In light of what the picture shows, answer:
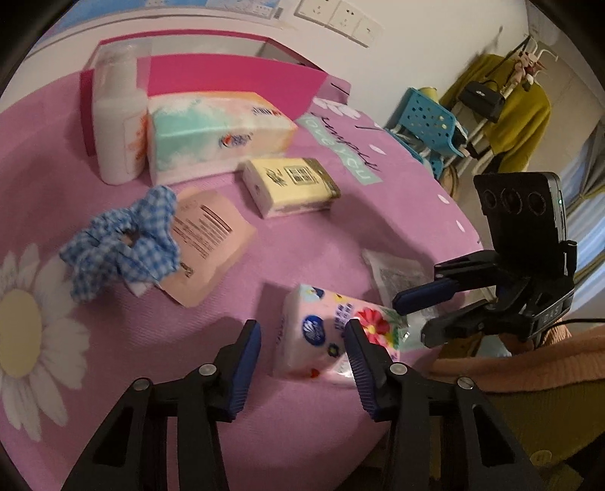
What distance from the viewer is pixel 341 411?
123 mm

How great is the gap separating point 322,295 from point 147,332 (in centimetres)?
10.3

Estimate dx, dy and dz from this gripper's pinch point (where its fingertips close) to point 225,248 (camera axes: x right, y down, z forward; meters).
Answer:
(-0.049, -0.045, 0.011)

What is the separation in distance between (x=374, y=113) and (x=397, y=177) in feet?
1.738

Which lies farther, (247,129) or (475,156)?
(475,156)

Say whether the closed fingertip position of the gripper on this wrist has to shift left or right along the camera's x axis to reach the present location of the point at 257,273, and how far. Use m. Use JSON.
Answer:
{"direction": "left", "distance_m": 0.030}

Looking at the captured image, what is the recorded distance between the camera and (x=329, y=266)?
0.592 ft

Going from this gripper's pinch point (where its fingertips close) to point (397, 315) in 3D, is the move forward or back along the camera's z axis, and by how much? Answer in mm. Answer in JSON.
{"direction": "forward", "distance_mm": 25}

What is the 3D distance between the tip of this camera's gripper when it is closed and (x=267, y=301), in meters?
0.029

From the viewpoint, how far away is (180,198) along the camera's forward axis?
0.471 ft

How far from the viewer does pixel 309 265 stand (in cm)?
17.2

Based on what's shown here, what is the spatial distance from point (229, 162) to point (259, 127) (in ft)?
0.123

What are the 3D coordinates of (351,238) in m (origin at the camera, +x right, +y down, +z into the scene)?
(0.044, -0.024, 0.208)

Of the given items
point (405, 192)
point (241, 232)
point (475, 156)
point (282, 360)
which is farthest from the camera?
point (475, 156)

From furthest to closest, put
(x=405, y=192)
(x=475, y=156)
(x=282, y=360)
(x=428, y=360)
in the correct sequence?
(x=475, y=156) → (x=405, y=192) → (x=428, y=360) → (x=282, y=360)

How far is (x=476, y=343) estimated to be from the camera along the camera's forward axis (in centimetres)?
72.4

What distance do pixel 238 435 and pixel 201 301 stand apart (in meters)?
0.080

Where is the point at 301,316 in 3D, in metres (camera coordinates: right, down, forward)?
(-0.001, 0.027, 0.122)

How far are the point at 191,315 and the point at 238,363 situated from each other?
5.6 centimetres

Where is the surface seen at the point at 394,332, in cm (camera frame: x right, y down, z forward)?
(6.1, 4.5, 14.2)

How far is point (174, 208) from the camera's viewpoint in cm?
11.9

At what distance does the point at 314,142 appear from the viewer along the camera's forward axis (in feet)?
0.933

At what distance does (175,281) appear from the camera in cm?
11.9

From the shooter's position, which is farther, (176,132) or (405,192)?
(405,192)

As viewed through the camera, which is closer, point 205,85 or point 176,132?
point 176,132

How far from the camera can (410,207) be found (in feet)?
0.973

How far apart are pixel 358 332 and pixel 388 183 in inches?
10.65
